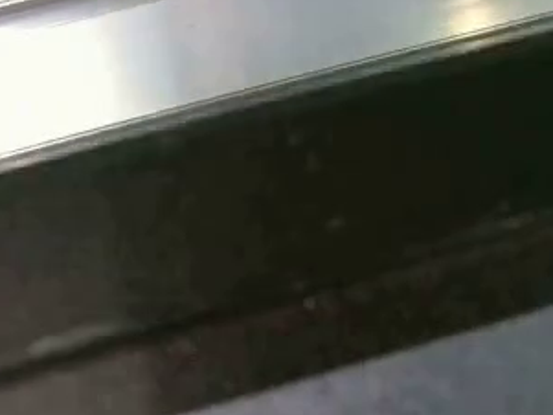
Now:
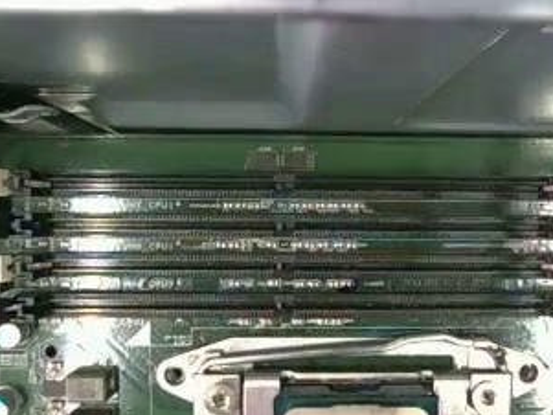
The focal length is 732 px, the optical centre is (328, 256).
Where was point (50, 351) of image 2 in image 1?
out of view
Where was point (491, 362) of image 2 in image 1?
out of view
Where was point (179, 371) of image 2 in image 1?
out of view
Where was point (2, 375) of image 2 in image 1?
out of view
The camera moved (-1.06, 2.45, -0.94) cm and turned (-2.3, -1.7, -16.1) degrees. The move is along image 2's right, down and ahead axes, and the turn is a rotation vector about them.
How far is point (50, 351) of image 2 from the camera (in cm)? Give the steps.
Same point in image 1: out of view, so can't triangulate
Estimated depth ≈ 18.9 cm
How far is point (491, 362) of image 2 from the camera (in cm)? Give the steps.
Same point in image 1: out of view, so can't triangulate
Estimated depth ≈ 19.3 cm
